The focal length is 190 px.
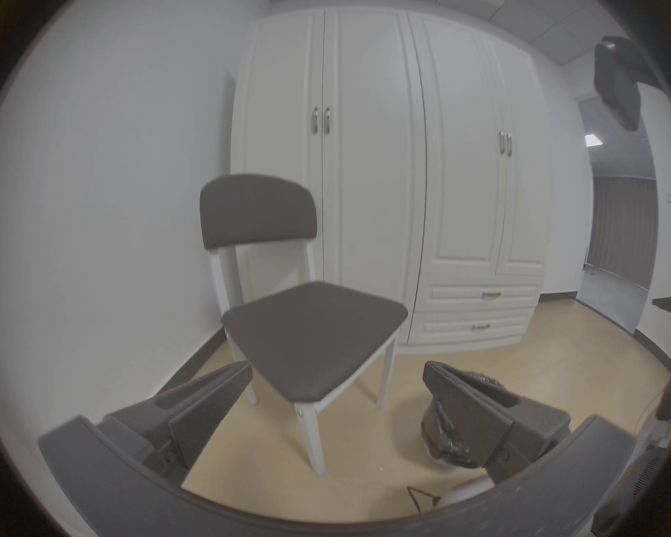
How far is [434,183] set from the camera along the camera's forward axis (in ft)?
2.09

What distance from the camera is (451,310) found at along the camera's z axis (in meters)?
0.78

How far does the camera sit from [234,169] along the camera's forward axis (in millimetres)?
684

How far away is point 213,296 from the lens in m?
0.88

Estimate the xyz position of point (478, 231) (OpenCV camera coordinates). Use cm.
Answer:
(60.6, -16.0, 67.0)

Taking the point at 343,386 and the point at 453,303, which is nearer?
the point at 343,386

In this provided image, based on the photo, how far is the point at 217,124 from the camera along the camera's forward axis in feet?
2.41

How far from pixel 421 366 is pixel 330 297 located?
2.064 ft

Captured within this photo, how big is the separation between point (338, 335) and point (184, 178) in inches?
34.64

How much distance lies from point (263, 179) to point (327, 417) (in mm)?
823

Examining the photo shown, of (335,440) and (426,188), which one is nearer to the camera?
(335,440)

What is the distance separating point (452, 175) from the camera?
621mm

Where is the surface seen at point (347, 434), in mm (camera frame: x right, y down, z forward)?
(39, 553, 492)

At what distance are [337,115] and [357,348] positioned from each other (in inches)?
30.80

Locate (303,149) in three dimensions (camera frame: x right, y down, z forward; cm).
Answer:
(-12.4, -45.7, 64.7)

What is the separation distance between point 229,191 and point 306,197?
272 millimetres

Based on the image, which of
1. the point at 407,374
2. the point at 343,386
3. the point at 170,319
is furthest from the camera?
the point at 407,374

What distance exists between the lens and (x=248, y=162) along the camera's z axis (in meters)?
0.67

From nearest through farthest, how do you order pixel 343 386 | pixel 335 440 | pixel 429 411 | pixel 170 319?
pixel 343 386 → pixel 429 411 → pixel 335 440 → pixel 170 319

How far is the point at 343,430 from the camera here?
50.7 centimetres

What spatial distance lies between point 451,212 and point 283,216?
2.095 ft

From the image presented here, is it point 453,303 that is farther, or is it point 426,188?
point 453,303

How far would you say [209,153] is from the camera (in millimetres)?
739
